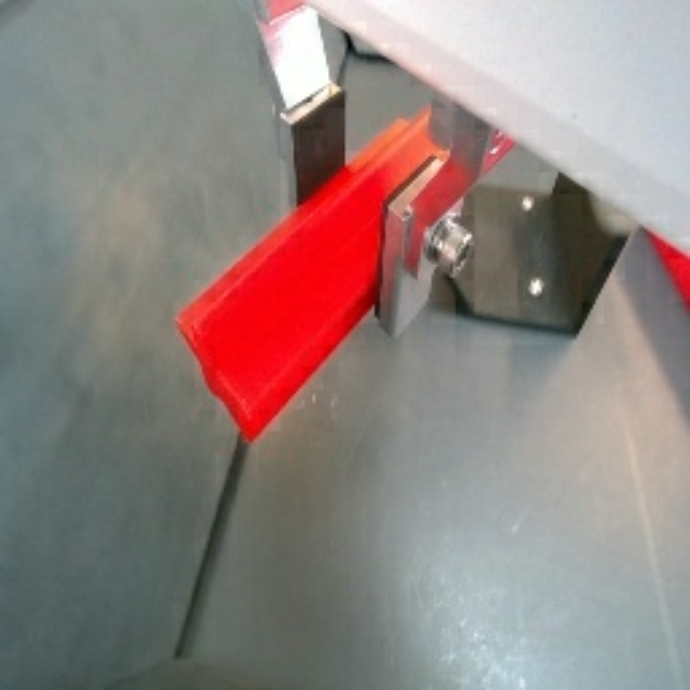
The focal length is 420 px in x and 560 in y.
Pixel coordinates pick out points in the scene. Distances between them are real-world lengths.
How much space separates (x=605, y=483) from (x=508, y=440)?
59 mm

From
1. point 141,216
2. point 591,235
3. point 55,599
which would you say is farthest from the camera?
point 591,235

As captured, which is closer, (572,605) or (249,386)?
(249,386)

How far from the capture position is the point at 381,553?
0.240 metres

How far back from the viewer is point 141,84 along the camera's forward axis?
11.12 inches

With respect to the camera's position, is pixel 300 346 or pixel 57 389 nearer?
pixel 300 346

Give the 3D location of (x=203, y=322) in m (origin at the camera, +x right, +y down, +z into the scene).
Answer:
(-0.035, -0.004, 0.109)

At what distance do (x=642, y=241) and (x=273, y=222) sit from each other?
1.025ft

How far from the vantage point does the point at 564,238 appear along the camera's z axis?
0.333 m

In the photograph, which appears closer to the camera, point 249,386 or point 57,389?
point 249,386

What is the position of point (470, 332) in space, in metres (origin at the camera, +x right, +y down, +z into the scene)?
(0.099, -0.007, 0.313)

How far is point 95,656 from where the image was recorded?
7.32 inches

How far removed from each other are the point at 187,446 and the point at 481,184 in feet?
1.018

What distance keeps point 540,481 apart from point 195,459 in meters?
0.209

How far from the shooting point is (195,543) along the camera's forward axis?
23.0 centimetres

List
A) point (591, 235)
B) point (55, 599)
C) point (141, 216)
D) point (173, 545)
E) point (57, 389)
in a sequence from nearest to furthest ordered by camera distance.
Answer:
point (55, 599) < point (57, 389) < point (173, 545) < point (141, 216) < point (591, 235)

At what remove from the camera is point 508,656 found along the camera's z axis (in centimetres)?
21.5

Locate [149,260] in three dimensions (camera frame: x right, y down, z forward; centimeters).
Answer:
(-11.4, -3.8, 25.3)

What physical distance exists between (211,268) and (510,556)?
0.229 m

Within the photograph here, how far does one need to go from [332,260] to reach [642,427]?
25.9 cm

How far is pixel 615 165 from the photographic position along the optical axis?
2.13 inches

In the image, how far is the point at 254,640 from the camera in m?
0.220

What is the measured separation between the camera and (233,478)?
263 millimetres
